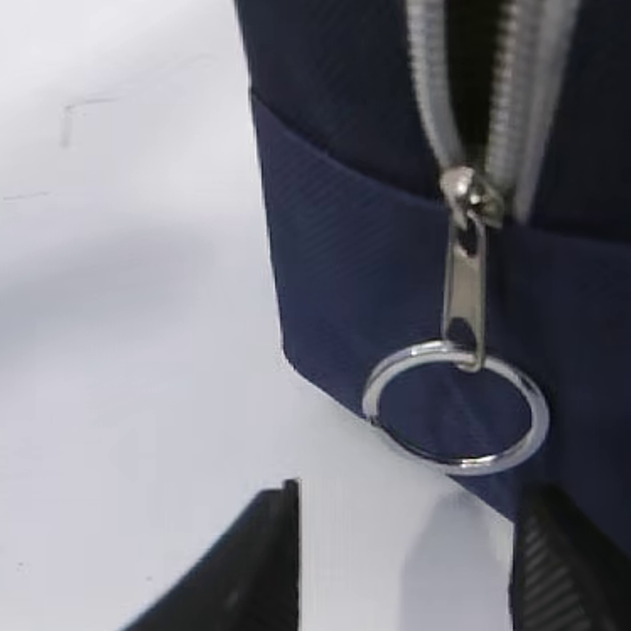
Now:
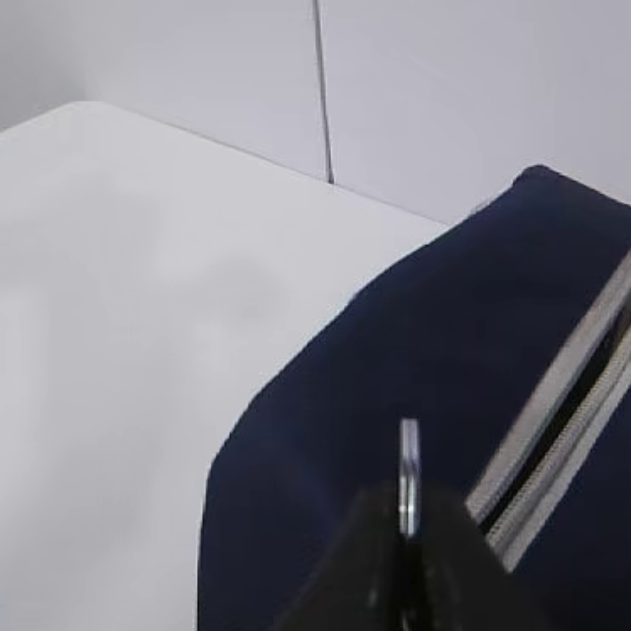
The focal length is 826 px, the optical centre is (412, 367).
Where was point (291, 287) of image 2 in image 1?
out of view
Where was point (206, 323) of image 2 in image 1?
out of view
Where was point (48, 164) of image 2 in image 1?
out of view
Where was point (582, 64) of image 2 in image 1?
out of view
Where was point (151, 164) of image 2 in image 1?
out of view
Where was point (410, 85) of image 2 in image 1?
out of view
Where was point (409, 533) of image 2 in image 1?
on the gripper
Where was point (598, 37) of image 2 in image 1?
out of view
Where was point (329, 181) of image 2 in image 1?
out of view
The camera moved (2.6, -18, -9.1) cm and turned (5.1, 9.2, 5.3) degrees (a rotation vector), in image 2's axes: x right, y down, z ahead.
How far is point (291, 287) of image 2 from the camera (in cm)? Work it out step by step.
In image 1: out of view, so can't triangulate
Estimated depth ~ 61.2 cm
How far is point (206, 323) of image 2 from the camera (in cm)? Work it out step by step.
In image 1: out of view, so can't triangulate
Estimated depth ~ 58.0 cm
